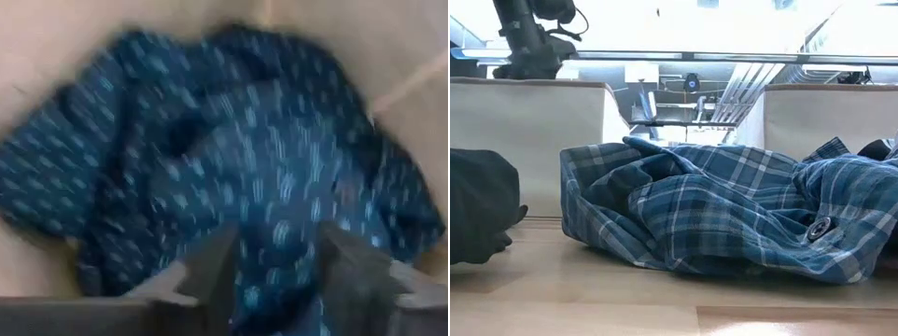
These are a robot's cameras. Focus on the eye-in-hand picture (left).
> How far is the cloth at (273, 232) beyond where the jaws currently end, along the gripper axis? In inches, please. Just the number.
3.1
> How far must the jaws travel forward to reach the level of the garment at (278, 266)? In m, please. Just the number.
0.072
